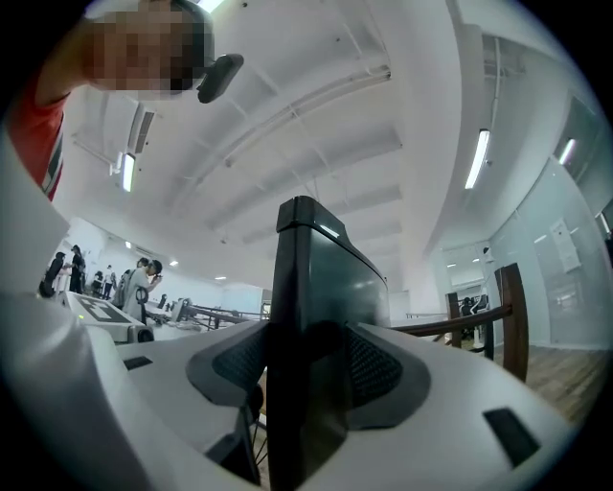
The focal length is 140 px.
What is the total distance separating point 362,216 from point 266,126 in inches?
133.02

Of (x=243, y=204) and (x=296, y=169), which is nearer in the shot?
(x=296, y=169)

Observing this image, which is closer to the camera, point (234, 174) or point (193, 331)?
point (193, 331)

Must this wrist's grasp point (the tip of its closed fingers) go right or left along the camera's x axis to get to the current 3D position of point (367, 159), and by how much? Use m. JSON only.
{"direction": "right", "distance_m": 1.120}

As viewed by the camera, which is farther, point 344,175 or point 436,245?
point 344,175

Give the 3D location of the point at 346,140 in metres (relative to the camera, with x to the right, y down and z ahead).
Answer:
(0.695, -1.880, 2.140)

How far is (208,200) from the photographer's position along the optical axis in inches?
133.85

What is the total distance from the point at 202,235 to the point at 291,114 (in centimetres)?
471.3

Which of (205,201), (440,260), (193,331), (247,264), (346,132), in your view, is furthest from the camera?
(247,264)

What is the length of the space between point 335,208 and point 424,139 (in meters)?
2.814

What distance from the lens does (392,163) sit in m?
2.480

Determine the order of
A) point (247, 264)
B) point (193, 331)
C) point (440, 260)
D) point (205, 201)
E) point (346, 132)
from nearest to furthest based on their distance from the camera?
point (193, 331) → point (346, 132) → point (440, 260) → point (205, 201) → point (247, 264)

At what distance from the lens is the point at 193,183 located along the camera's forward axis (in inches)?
104.67

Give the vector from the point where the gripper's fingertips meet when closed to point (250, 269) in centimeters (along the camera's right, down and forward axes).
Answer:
(-245.0, 90.9, 596.7)

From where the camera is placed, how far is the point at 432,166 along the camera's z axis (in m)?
1.233

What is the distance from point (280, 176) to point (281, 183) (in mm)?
189

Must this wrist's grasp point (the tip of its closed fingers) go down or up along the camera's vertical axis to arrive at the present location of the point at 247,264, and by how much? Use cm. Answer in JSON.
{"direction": "down", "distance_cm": 63.9}

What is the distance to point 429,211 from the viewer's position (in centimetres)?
173.2

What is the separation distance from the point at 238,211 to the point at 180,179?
5.544ft

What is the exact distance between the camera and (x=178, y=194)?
287.2cm

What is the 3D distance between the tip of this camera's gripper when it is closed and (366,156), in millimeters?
2961

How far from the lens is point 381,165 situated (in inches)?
101.08

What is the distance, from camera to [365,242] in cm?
522.6

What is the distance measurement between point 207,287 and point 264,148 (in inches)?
271.70

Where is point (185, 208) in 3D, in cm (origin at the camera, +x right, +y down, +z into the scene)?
(-364.1, -118.8, 352.2)

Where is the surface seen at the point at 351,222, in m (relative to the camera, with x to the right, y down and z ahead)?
(1.395, -0.815, 4.375)

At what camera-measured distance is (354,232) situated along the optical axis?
4.888 m
